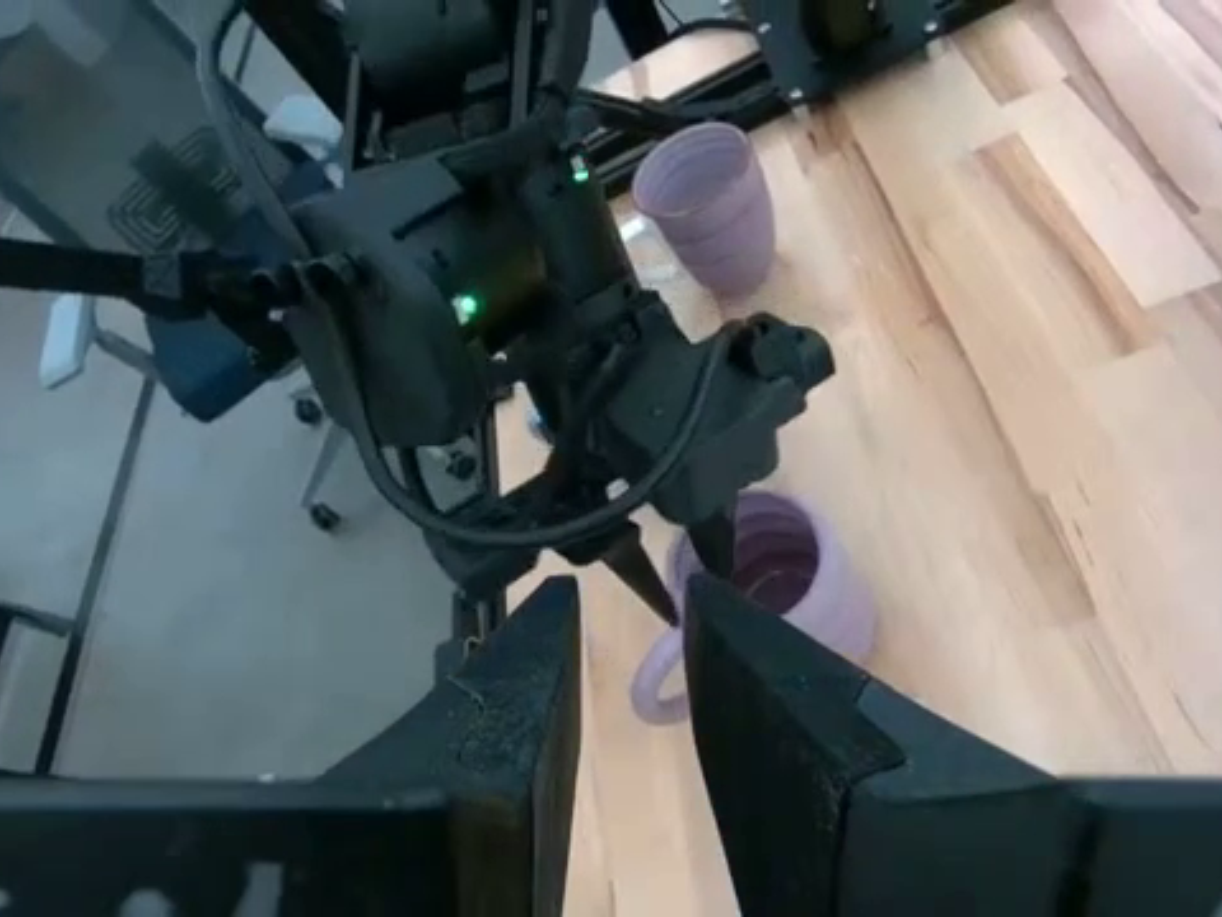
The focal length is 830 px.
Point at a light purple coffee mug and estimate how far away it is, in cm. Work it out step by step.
Position in the image: (701, 192)
Edges: (667, 141), (769, 267)
Size in the image = √((769 − 667)² + (267 − 141)²) = 162 px
Physical size ≈ 11.5 cm
Depth = focal length × physical size / size in the image = 830 × 11.5 / 162 = 58.9 cm
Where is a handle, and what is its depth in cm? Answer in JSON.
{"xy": [660, 711], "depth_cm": 42.6}
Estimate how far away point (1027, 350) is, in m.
0.491
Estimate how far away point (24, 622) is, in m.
2.242
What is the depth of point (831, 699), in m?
0.071
